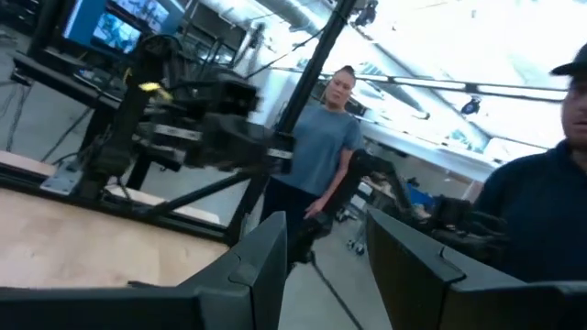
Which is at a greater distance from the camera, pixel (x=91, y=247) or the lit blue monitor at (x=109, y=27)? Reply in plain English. I think the lit blue monitor at (x=109, y=27).
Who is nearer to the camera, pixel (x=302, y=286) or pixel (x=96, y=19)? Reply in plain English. The closer one is pixel (x=96, y=19).
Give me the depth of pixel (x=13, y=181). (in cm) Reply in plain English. 59.1 cm or so.
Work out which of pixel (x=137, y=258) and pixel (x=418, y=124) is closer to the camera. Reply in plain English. Pixel (x=137, y=258), it seems.
